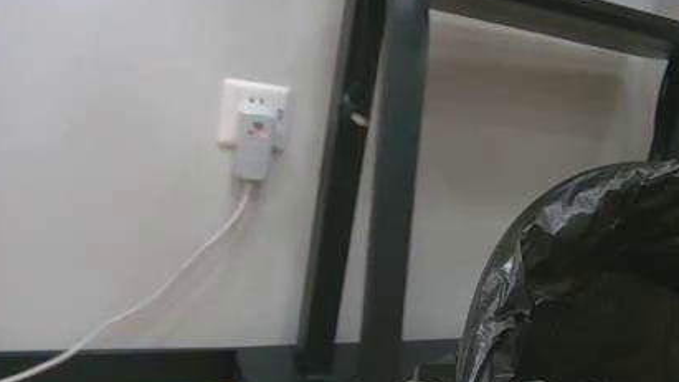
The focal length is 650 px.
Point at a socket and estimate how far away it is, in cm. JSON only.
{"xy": [240, 91], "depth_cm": 82.8}
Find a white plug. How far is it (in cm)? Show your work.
Pixel: (255, 138)
Edges: (249, 179), (260, 105)
Size in pixels = sqrt((260 - 249)^2 + (179 - 105)^2) = 75 px
Actual size: about 9.5 cm
Distance = focal length * actual size / size in pixels = 650 * 9.5 / 75 = 82.3 cm
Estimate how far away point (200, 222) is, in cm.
86.3
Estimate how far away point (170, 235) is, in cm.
85.3
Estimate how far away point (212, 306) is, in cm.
90.3
